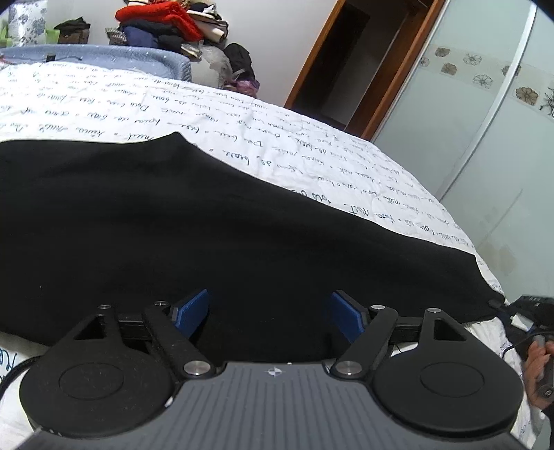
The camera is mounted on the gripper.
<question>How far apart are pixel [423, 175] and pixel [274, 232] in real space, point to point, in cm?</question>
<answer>Pixel [423, 175] and pixel [274, 232] sit about 108.2 cm from each other.</answer>
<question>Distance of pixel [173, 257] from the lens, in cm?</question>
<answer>Pixel [173, 257] has a depth from the camera of 16.1 cm.</answer>
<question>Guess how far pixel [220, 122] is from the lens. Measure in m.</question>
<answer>Seen from the camera, pixel [220, 122] lies at a depth of 0.407 m.</answer>
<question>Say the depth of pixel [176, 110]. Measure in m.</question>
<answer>In camera coordinates, pixel [176, 110] has a depth of 0.384 m.</answer>
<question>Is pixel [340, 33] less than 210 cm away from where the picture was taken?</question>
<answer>No</answer>
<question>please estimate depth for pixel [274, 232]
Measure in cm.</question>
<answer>In camera coordinates, pixel [274, 232] has a depth of 22.2 cm.</answer>
